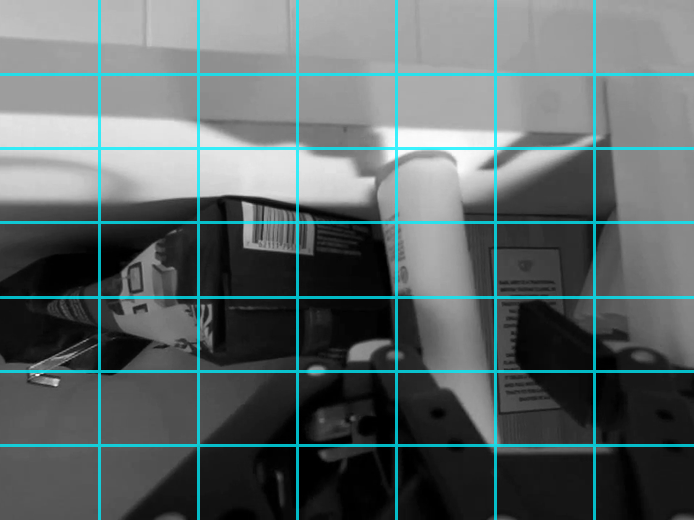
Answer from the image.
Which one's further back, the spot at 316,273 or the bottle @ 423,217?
the spot at 316,273
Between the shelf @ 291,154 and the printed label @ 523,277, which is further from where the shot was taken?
the printed label
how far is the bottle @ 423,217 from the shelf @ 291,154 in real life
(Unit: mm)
47 mm
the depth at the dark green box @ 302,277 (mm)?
228 mm
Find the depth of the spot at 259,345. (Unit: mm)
214 mm
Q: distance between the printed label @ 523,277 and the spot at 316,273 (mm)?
104 mm
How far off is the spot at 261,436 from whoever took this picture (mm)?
98 mm
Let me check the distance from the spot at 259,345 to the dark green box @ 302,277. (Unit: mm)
34 mm
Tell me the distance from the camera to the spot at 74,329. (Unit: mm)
358 mm
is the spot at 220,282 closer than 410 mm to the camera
yep
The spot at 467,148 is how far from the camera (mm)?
162 mm
